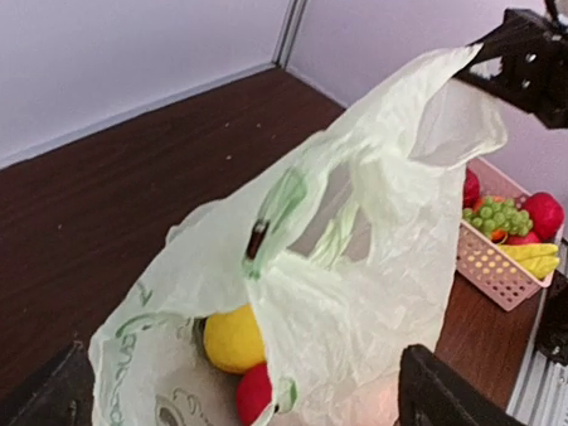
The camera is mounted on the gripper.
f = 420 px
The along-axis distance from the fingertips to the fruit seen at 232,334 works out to 20.0 cm.
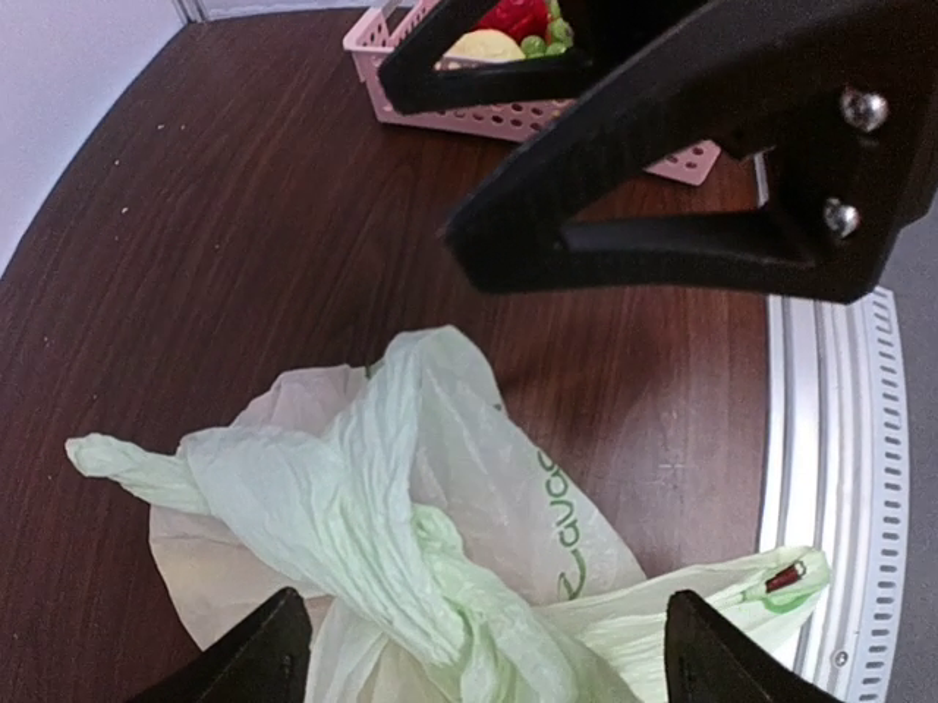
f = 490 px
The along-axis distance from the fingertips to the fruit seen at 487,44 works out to 31.0 cm.
